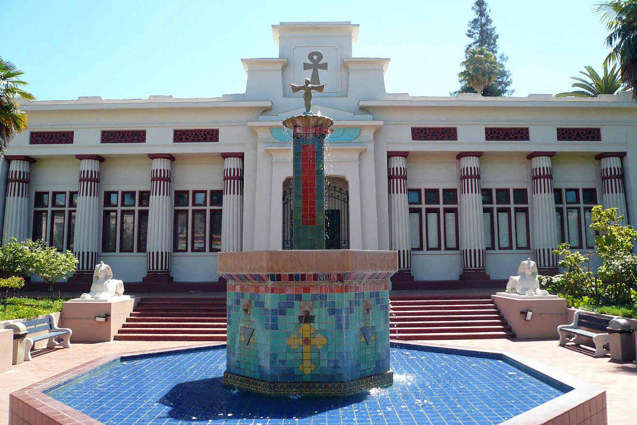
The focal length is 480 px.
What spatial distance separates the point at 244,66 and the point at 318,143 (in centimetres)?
1308

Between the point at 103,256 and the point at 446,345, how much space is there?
16498mm

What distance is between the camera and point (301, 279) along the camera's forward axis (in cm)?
676

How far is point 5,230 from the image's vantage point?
817 inches

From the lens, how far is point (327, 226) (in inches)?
800

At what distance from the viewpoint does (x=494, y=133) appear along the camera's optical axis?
823 inches

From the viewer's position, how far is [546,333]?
13.7 m

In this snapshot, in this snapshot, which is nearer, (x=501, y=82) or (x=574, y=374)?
(x=574, y=374)

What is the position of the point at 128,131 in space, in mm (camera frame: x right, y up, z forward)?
(-8359, 3570, 20969)

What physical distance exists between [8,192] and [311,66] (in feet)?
47.5

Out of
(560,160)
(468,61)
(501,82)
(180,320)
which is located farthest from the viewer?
(501,82)

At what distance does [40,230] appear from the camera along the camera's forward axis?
21734 mm

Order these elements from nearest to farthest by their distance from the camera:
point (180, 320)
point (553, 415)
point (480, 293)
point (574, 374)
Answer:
point (553, 415) < point (574, 374) < point (180, 320) < point (480, 293)

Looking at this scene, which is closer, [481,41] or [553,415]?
[553,415]

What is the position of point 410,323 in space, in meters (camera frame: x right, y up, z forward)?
(2.77, -3.33, 14.31)

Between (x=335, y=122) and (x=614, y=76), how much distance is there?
909 inches

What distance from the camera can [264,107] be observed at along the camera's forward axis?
20.8 meters

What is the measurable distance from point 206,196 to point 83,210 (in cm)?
523

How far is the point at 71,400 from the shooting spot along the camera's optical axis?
6422mm

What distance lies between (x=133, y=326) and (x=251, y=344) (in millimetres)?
9044

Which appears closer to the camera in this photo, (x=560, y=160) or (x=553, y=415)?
(x=553, y=415)

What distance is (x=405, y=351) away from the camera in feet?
33.7

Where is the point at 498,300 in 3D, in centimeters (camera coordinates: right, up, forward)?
(571, -278, 1513)
